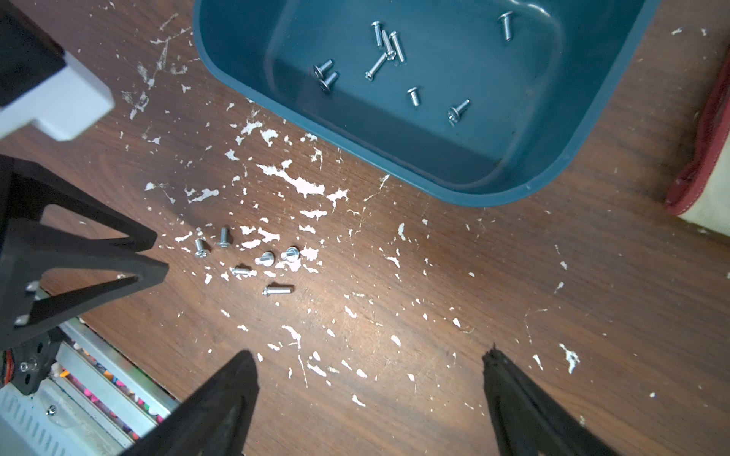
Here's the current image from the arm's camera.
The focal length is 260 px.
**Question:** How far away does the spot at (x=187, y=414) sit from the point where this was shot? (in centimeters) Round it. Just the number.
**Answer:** 7

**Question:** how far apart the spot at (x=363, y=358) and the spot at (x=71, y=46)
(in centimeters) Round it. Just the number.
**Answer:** 44

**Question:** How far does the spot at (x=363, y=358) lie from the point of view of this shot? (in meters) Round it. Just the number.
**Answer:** 0.20

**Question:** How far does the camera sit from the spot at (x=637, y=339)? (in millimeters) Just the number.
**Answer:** 166

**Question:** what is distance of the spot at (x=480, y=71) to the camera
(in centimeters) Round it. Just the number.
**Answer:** 19

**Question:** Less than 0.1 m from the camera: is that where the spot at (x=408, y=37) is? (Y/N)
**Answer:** N

